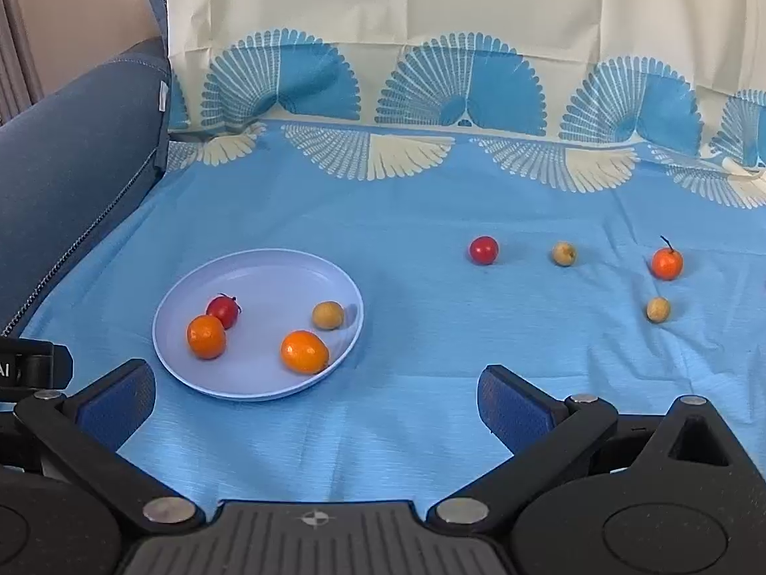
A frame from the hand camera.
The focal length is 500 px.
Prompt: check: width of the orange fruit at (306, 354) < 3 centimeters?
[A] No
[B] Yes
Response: A

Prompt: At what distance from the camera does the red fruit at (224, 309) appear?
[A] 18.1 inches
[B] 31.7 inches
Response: A

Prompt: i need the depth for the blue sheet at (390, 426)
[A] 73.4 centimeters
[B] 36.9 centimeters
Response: B

